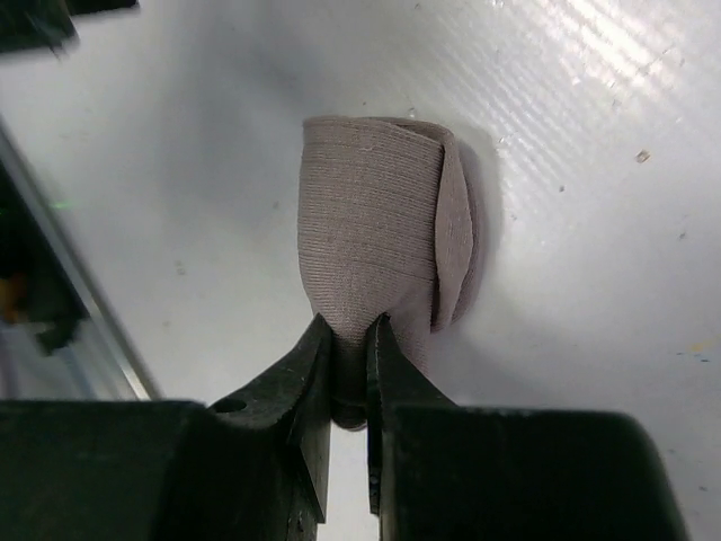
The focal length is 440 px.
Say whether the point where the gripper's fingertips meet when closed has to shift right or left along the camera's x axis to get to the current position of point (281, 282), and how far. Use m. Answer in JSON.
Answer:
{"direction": "left", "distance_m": 0.036}

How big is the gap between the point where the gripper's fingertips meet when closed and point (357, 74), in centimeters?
9.2

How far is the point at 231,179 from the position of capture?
21.0 cm

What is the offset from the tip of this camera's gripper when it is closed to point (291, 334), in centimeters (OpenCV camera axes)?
(-3.2, 1.3, 6.1)

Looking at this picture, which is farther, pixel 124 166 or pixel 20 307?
pixel 20 307

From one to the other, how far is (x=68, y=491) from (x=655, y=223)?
0.14 m

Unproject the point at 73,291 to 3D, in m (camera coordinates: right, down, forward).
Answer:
(-0.211, 0.016, 0.313)

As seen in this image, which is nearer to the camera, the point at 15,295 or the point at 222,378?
the point at 222,378

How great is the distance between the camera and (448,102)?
0.15 m

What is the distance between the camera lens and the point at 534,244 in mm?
143

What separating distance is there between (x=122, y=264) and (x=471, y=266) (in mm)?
227

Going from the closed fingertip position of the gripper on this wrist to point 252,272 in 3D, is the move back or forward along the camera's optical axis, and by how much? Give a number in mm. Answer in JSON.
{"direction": "forward", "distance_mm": 66}

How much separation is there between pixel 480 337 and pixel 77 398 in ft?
1.11

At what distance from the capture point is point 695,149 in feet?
0.38

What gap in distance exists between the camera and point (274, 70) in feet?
0.60

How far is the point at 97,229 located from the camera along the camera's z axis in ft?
0.94

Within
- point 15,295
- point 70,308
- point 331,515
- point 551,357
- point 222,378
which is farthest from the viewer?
point 15,295

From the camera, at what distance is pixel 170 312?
10.23 inches

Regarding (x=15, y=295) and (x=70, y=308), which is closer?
(x=70, y=308)

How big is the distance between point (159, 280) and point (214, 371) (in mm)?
64

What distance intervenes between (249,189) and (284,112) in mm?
41

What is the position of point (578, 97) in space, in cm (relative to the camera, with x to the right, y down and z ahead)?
(6.1, -5.0, 12.8)

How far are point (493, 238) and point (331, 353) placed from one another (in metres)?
0.07

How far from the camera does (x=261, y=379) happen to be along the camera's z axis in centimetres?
8.9

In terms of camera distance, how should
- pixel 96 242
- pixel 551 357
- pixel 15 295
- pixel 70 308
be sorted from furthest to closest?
pixel 15 295, pixel 70 308, pixel 96 242, pixel 551 357

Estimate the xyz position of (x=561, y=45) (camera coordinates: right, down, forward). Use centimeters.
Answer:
(5.6, -6.5, 12.7)

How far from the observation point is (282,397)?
0.258ft
